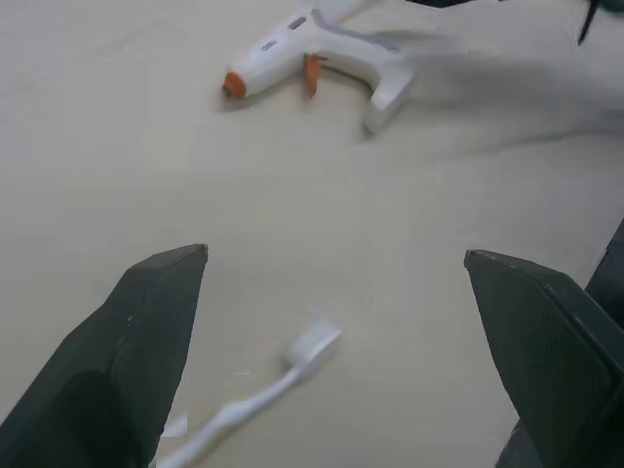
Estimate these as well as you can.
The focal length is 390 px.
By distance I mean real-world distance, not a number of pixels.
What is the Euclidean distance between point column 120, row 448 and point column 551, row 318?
roughly 3.0 inches

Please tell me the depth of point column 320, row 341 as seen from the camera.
roughly 7.6 inches

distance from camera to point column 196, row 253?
roughly 3.7 inches

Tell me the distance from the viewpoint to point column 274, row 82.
roughly 11.6 inches

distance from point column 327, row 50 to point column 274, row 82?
roughly 2.1 inches

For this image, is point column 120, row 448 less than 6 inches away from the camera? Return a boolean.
true

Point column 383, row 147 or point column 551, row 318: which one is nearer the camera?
point column 551, row 318

